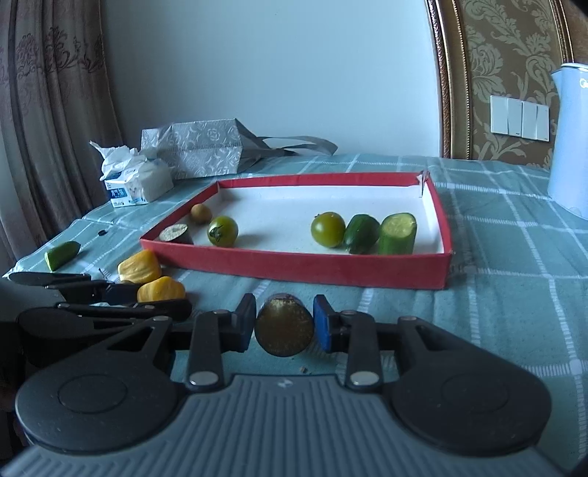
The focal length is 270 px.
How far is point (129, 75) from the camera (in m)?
0.885
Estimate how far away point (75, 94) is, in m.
0.723
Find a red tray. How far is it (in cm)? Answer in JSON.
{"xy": [294, 266], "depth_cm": 22.0}
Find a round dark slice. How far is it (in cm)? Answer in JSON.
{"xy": [285, 327], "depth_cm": 11.9}
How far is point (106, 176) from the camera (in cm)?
50.5
